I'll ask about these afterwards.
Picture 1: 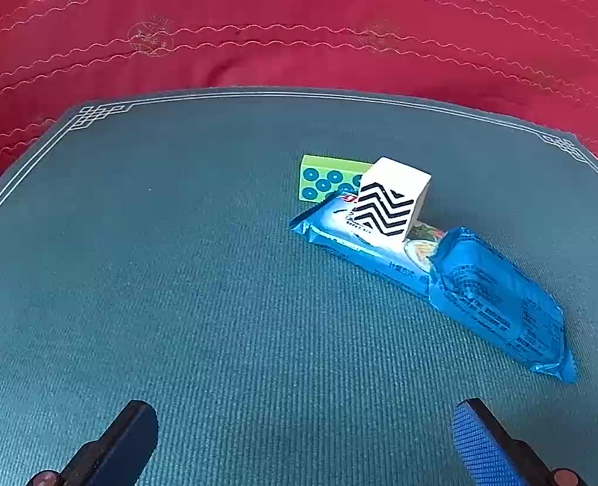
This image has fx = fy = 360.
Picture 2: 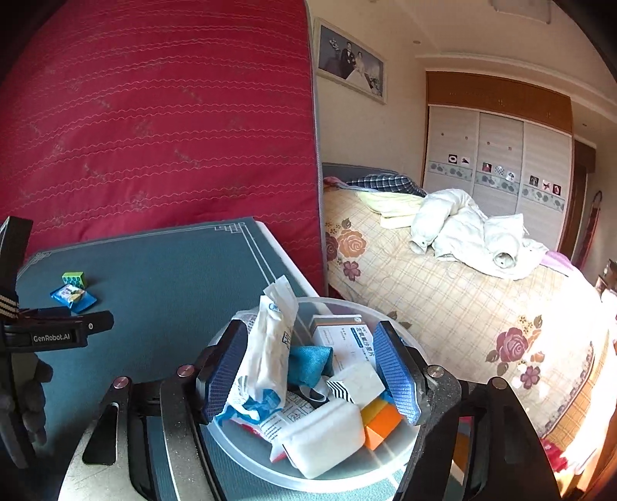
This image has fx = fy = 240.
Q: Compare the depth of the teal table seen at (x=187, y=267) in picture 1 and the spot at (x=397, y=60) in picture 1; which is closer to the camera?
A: The teal table seen at (x=187, y=267) in picture 1.
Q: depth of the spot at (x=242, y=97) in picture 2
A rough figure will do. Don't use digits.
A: Twenty-six inches.
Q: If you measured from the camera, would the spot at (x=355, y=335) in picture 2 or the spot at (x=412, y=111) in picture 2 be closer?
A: The spot at (x=355, y=335) in picture 2.
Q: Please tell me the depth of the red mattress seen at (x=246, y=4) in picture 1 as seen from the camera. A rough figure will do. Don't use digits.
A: Seventeen inches.
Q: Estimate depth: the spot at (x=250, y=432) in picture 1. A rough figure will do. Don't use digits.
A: Five inches.
